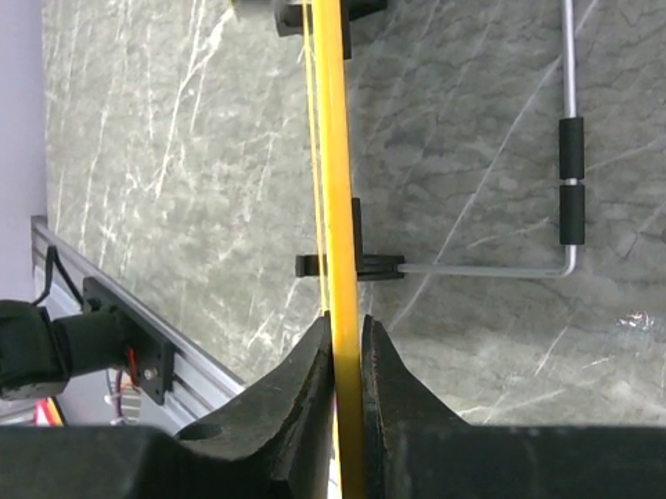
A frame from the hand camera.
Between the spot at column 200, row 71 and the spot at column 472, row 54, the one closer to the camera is the spot at column 472, row 54.
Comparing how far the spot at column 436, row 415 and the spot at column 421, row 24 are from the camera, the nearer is the spot at column 436, row 415.
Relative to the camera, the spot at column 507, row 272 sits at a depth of 26 centimetres.
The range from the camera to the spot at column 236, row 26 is 40 centimetres.
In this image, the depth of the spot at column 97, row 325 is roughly 56 centimetres.
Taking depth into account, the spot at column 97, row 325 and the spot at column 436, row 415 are 54 centimetres apart.
